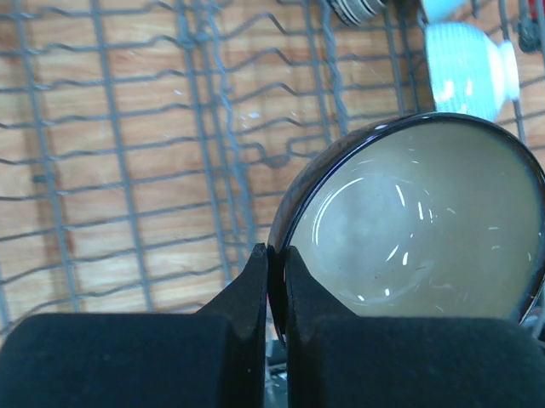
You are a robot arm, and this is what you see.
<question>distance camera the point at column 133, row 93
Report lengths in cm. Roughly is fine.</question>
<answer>32</answer>
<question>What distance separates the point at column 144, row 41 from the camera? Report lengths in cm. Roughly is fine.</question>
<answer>32</answer>
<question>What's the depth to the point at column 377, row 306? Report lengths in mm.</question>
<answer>175</answer>
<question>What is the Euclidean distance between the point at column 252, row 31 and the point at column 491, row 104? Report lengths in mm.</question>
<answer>215</answer>
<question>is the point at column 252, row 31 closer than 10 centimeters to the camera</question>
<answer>No.</answer>
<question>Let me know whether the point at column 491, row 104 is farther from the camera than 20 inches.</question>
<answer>No.</answer>
